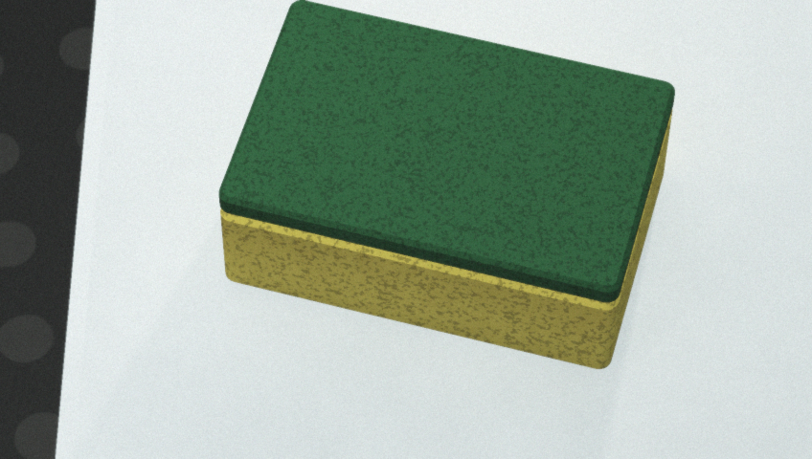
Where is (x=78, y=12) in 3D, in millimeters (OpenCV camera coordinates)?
(-148, -98, 1301)

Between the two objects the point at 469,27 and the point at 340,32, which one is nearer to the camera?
the point at 340,32

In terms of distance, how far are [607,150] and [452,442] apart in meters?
0.071

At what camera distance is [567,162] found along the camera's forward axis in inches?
24.24

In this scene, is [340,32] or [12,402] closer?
[340,32]

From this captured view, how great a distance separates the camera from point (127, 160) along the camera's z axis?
2.155 feet

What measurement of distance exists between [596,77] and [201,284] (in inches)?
3.88

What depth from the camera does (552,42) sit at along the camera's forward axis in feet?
2.220

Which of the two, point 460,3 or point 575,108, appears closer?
point 575,108

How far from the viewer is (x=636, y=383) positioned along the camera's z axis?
0.624m

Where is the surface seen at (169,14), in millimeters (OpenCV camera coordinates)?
(-56, -51, 680)

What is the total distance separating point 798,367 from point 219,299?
128 mm

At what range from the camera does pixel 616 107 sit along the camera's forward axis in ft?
2.047

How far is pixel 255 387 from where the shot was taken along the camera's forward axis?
2.045 ft

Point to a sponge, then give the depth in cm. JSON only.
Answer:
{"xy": [446, 183], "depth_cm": 61.2}

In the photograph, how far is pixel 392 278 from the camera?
617 mm

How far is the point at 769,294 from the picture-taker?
638 millimetres

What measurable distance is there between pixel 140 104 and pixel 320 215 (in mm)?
77
